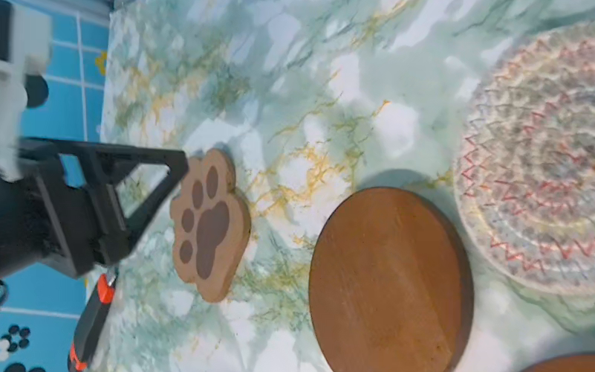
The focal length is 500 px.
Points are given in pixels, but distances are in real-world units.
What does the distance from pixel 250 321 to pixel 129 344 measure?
0.789 ft

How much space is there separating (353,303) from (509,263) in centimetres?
9.4

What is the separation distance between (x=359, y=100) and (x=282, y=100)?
0.077m

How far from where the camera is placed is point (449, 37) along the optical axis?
26.2 cm

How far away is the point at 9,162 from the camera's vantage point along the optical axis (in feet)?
0.927

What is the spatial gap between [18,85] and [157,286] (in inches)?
10.32

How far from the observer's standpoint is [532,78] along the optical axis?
0.717 feet

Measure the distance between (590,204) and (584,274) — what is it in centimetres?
2.6

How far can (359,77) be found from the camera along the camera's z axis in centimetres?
30.9

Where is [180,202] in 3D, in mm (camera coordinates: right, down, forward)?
(-105, 17, 462)

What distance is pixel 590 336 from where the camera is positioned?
0.192 m

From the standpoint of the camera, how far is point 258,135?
1.265ft

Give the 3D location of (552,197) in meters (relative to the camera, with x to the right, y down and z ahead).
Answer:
(0.106, 0.005, 0.204)

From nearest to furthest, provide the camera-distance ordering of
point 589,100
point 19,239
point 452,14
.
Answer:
point 589,100 → point 452,14 → point 19,239

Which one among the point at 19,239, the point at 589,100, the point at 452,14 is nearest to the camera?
the point at 589,100

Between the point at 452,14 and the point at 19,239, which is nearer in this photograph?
the point at 452,14

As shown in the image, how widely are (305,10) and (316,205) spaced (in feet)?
0.422

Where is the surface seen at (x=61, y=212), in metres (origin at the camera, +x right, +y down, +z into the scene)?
(-0.129, 0.015, 0.279)

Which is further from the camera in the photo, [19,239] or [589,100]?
[19,239]

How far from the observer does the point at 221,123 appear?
432mm

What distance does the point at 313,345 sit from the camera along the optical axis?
0.315 metres

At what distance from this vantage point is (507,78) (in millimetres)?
227
